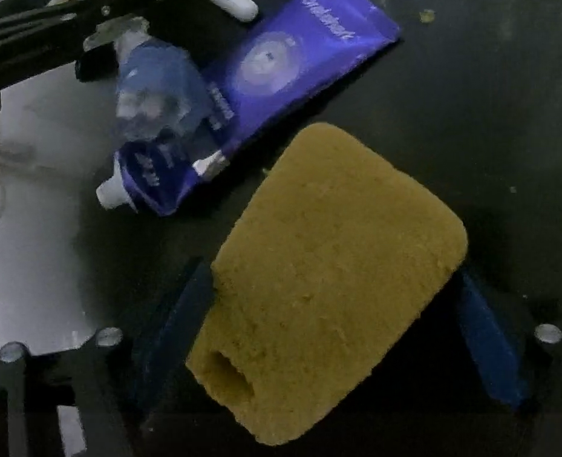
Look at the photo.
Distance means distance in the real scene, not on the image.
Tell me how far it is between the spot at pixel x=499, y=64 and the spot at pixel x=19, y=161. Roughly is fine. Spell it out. Thirty-five centimetres
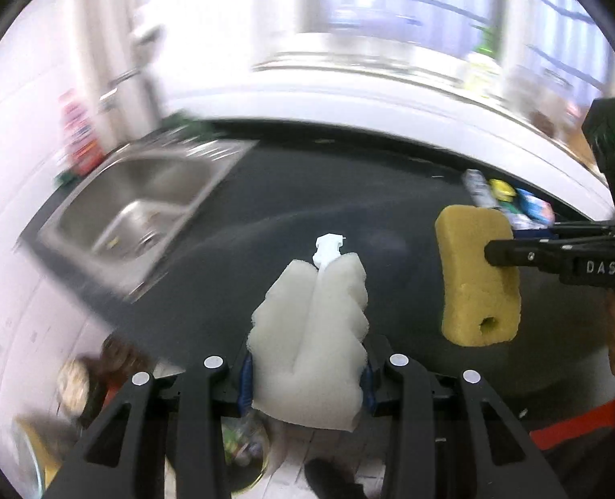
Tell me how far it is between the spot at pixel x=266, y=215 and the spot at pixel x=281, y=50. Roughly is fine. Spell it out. Forty-three centimetres
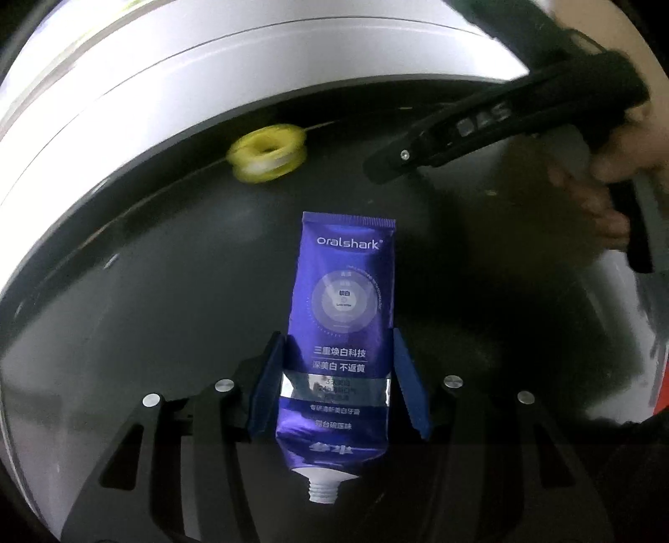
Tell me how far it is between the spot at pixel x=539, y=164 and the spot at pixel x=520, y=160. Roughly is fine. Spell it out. Four centimetres
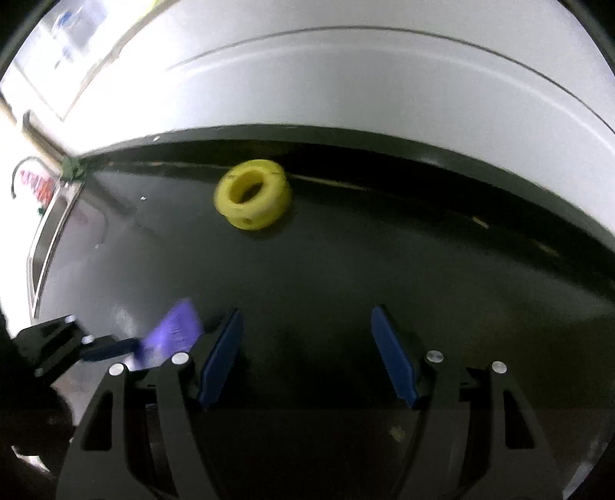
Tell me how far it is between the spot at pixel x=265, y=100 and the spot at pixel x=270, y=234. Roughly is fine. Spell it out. Ten centimetres
